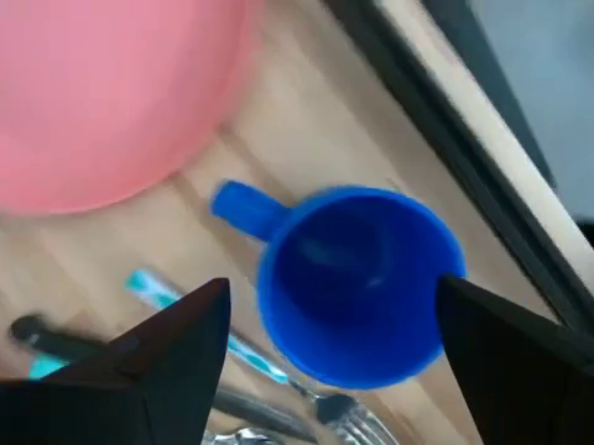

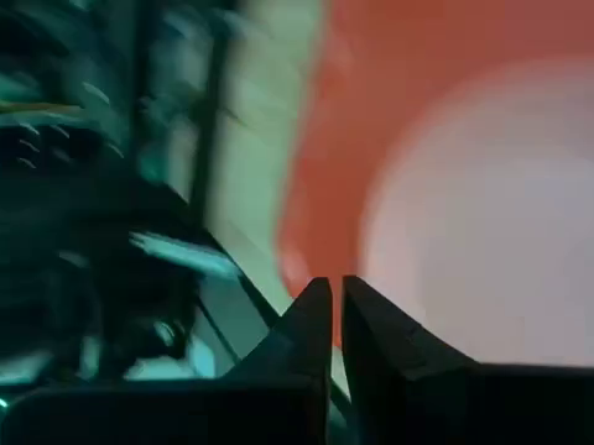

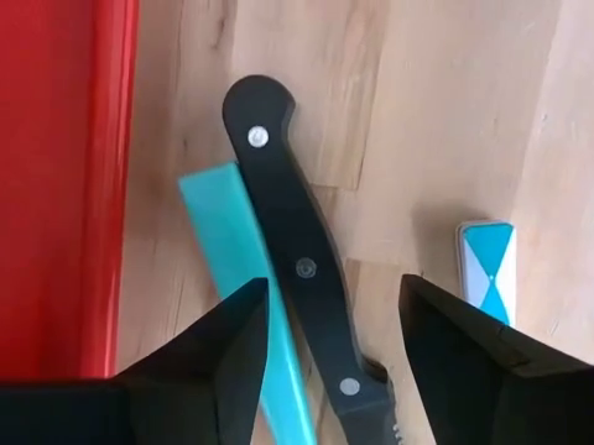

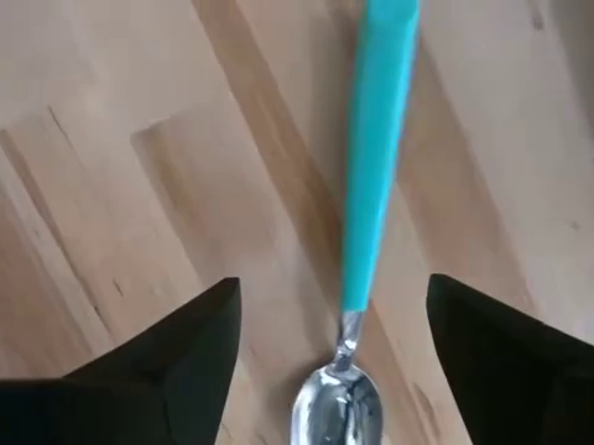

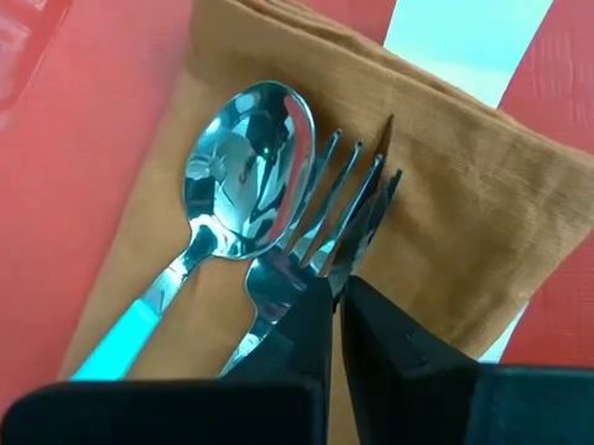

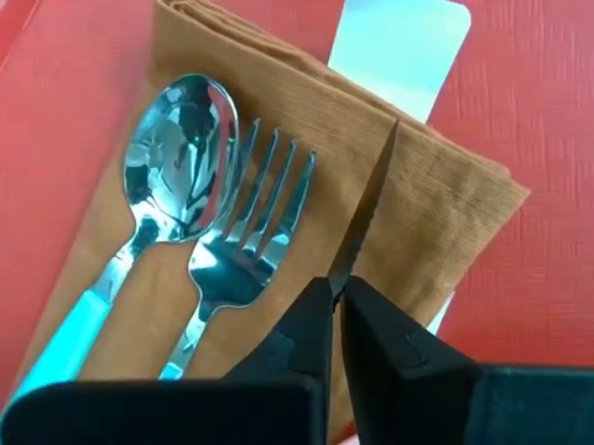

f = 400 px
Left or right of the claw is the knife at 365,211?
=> Right.
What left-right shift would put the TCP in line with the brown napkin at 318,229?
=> Left 0.1 in.
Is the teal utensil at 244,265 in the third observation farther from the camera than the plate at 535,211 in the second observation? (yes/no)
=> No.
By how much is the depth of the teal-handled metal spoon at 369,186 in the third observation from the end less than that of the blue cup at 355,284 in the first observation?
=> 4.2 in.
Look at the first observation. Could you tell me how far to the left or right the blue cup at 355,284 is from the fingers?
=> Right 1.1 in.
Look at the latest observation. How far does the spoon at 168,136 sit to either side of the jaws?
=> Left 2.0 in.
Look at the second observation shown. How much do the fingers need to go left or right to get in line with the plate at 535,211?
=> Right 5.3 in.
